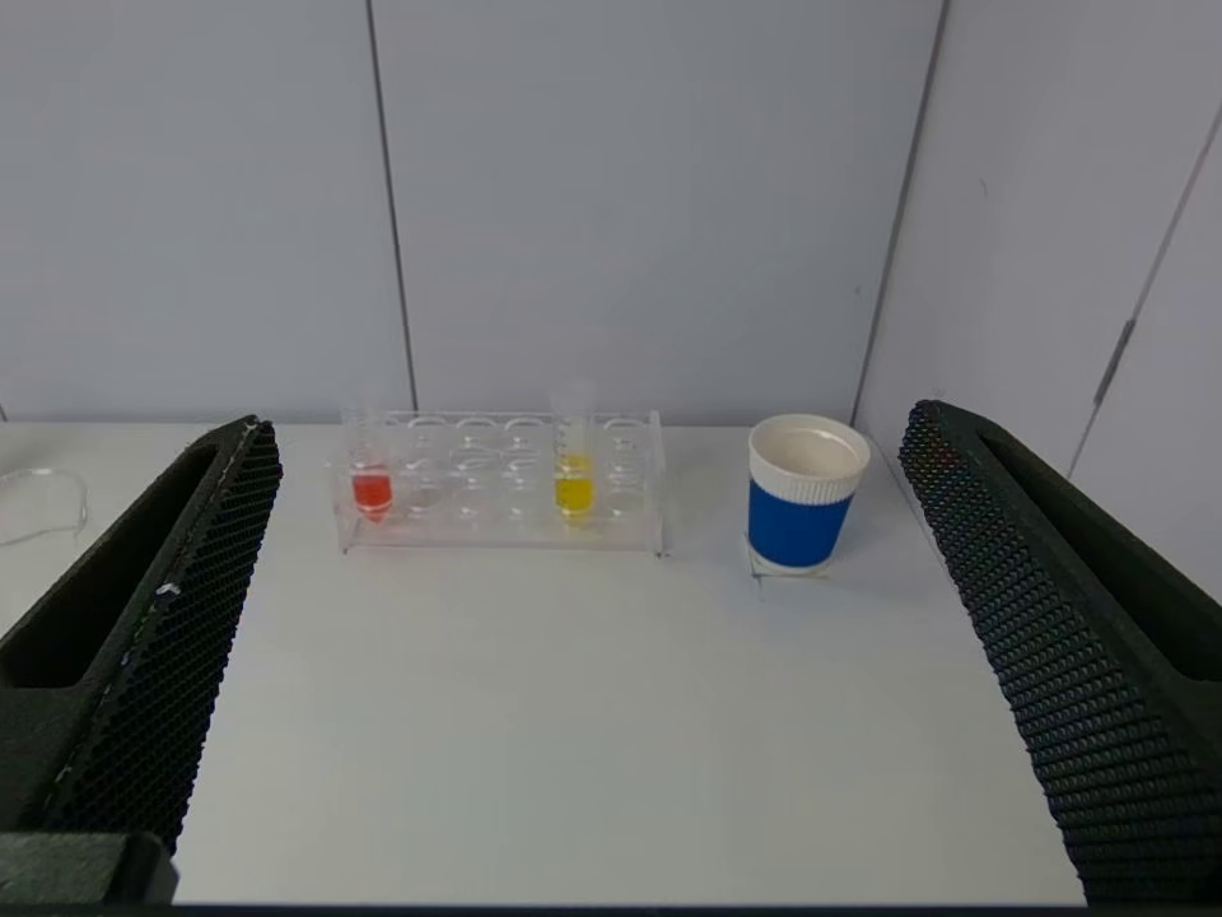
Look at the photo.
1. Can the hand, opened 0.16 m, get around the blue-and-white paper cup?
Yep.
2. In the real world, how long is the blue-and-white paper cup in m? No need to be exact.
0.11
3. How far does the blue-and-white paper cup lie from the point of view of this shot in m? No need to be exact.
0.56
